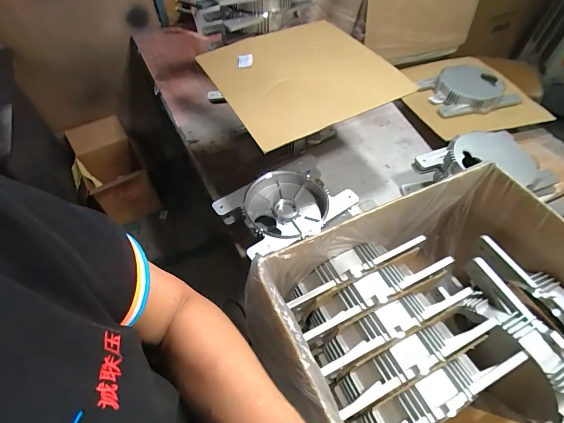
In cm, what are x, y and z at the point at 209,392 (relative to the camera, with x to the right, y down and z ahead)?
(-6.0, 15.1, 26.8)

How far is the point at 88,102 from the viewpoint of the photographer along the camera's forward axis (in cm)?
135.6

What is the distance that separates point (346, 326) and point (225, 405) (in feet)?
0.77

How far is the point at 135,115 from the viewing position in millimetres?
1644

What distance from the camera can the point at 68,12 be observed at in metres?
1.15

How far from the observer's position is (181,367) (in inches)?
11.27

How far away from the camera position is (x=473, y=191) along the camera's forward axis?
543 millimetres

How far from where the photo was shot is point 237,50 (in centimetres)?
78.6

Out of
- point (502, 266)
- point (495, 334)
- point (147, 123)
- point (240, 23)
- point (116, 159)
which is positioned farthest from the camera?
point (147, 123)

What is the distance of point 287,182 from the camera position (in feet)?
2.57

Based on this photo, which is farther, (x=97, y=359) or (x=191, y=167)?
(x=191, y=167)

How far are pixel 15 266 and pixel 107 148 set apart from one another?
4.855 feet

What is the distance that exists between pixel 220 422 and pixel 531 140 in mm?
1143

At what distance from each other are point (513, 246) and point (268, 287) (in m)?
0.41

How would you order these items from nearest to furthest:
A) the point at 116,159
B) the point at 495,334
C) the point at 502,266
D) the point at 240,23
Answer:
the point at 495,334, the point at 502,266, the point at 240,23, the point at 116,159

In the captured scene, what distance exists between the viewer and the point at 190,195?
73.48 inches

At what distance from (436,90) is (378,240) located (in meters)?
0.73

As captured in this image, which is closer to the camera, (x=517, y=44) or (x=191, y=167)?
(x=191, y=167)

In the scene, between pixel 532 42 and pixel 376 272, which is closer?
pixel 376 272

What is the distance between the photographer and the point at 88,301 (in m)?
0.21

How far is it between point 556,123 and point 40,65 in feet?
8.94

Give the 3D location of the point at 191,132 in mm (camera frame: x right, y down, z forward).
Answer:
(-269, -235, 959)

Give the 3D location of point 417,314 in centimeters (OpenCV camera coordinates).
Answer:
(19.1, 14.5, 45.3)
